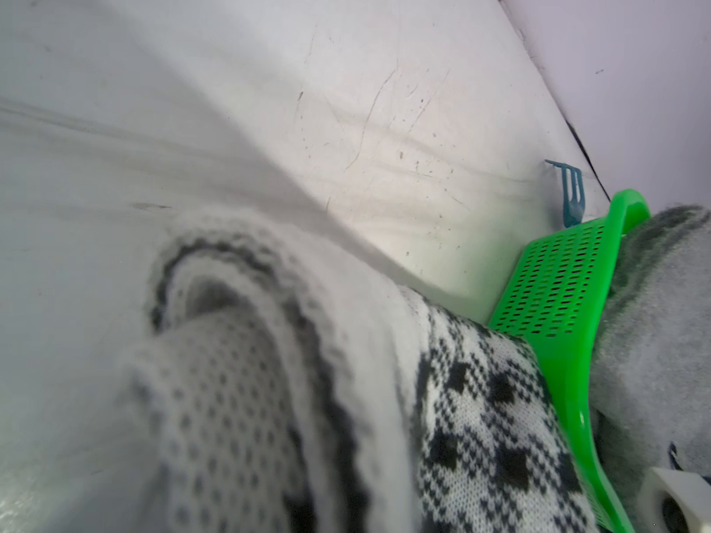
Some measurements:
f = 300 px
the spot at pixel (620, 288) depth (from camera) (cm) = 26
farther from lens, the spot at pixel (372, 94) or the spot at pixel (443, 324) = spot at pixel (372, 94)
the spot at pixel (44, 413) z-depth (cm) = 11
the spot at pixel (195, 196) depth value (cm) = 15
the spot at pixel (195, 196) to the spot at pixel (44, 413) straight line (cm) = 11
depth of the spot at pixel (42, 29) (cm) = 12
the spot at pixel (98, 504) z-depth (cm) = 12
